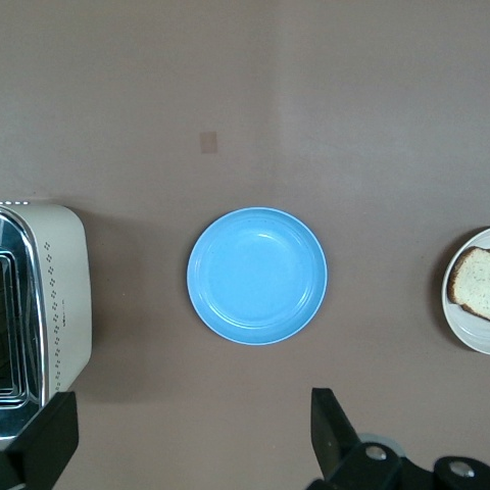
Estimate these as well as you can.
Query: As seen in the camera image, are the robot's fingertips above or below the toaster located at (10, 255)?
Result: The robot's fingertips appear below the toaster located at (10, 255) in the camera image.
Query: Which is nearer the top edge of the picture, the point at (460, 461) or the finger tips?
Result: The finger tips are nearer the top of the picture than the point at (460, 461).
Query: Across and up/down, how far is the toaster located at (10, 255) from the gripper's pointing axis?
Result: Shift 0.198 m left and 0.036 m up.
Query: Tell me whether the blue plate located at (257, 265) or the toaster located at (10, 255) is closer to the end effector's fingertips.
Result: The toaster is nearest.
